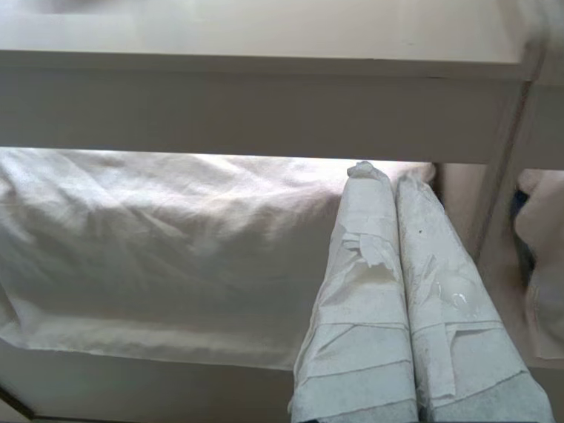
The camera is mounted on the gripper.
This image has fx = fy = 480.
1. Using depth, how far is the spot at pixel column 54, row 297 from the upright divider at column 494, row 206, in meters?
They're about 0.693 m apart.
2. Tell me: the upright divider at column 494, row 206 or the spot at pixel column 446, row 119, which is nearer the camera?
Looks like the spot at pixel column 446, row 119.
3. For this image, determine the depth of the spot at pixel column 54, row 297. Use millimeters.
Around 821 mm.
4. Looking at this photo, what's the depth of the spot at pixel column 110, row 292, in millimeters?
It's roughly 801 mm from the lens.
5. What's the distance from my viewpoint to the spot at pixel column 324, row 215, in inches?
About 25.6 in.
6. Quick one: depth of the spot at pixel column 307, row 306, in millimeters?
The depth is 710 mm.
